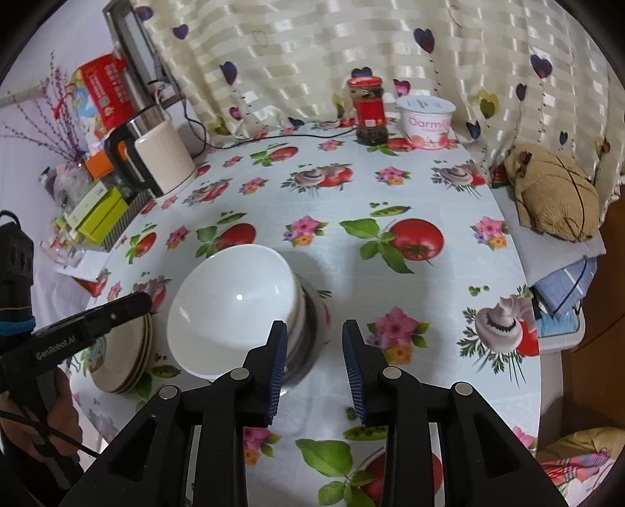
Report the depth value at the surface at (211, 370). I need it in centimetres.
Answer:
The estimated depth of the surface at (211, 370) from the camera is 14.0 centimetres.
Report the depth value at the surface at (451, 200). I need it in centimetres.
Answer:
The estimated depth of the surface at (451, 200) from the camera is 28.6 centimetres.
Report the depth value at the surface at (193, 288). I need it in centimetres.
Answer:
The estimated depth of the surface at (193, 288) from the camera is 19.1 centimetres.
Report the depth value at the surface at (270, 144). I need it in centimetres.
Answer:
The estimated depth of the surface at (270, 144) from the camera is 53.3 centimetres.
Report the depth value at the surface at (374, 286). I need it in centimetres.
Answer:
The estimated depth of the surface at (374, 286) from the camera is 24.0 centimetres.
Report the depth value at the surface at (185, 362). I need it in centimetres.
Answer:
The estimated depth of the surface at (185, 362) from the camera is 13.9 centimetres.
